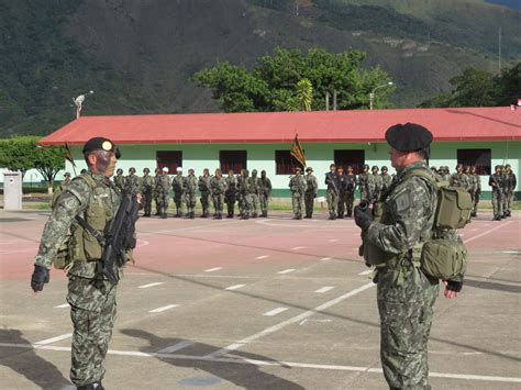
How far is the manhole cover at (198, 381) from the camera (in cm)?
727.7
